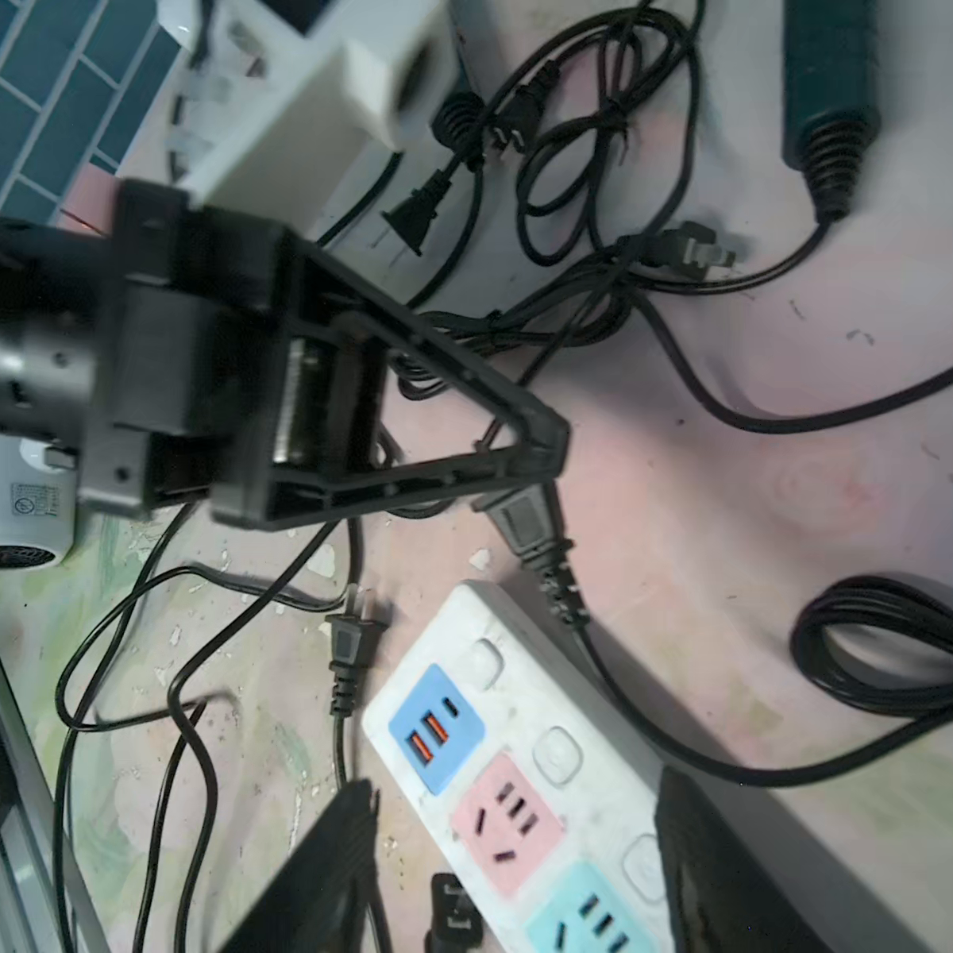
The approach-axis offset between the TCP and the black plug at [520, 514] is 3 inches.
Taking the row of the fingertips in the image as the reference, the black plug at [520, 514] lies above it.
